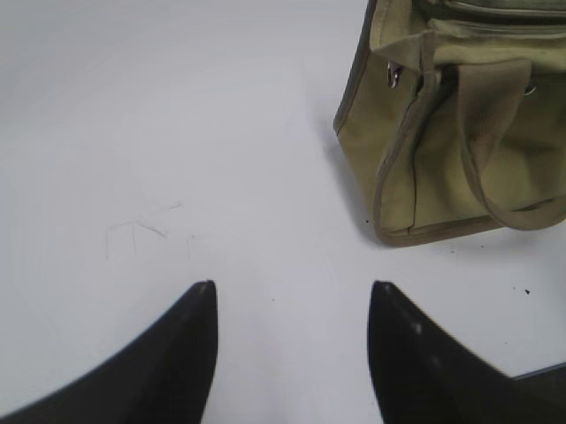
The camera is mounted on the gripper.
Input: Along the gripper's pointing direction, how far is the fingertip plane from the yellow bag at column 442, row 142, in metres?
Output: Roughly 0.219 m.
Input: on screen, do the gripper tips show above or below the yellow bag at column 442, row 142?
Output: Below.
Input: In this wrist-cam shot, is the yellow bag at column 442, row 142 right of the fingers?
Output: yes
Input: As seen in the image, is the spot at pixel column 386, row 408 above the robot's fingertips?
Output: No.
